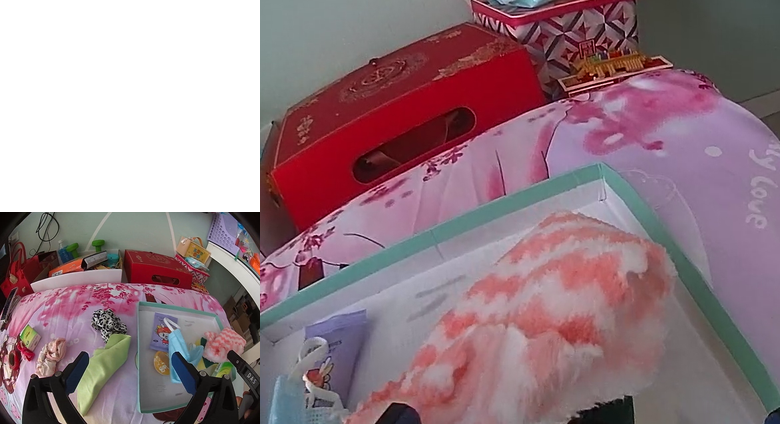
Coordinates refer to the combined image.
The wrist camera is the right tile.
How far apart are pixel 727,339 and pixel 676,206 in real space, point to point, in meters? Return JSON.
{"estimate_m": 0.114}
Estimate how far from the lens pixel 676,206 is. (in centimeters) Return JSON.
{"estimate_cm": 26.0}
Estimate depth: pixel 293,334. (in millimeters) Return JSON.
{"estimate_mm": 271}
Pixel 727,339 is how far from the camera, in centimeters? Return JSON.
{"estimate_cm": 16.5}
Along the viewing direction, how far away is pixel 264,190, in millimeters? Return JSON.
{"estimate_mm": 459}
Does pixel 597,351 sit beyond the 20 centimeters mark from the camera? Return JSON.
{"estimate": false}
